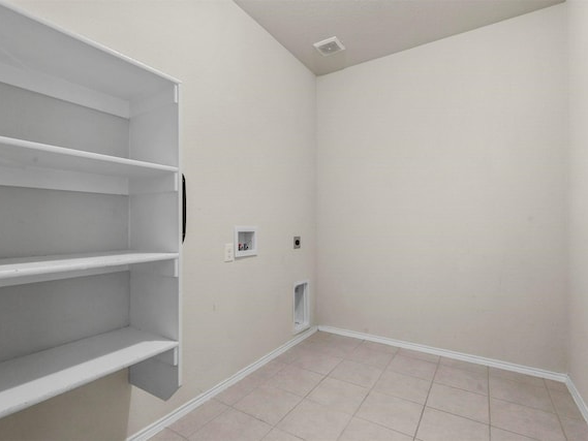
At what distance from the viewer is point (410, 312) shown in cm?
274

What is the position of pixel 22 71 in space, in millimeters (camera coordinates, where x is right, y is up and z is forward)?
(-993, 543, 1123)

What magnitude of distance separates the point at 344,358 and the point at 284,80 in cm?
238

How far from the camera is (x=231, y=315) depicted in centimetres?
212

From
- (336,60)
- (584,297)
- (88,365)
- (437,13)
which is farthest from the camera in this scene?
(336,60)

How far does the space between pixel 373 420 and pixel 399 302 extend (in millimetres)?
1201

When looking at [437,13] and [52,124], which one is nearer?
[52,124]

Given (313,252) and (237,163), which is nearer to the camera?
(237,163)

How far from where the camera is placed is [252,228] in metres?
2.28

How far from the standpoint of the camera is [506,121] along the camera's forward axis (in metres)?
2.38

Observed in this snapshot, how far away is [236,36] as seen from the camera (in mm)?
2157

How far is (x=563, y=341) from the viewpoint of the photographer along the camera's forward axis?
223 centimetres

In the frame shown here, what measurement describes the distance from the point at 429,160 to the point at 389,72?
34.7 inches

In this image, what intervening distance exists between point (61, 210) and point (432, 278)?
257cm

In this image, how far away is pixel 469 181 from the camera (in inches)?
98.6

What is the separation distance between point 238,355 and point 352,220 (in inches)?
61.8

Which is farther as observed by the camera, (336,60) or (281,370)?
(336,60)

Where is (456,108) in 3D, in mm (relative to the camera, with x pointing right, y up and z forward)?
(1298, 894, 2551)

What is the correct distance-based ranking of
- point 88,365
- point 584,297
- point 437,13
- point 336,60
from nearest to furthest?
point 88,365, point 584,297, point 437,13, point 336,60

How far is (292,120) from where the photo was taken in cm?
283

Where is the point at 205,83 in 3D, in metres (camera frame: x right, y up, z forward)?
(-0.55, 0.84, 1.91)

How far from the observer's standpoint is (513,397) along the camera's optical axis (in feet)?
6.62

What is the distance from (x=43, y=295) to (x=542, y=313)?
9.75 ft
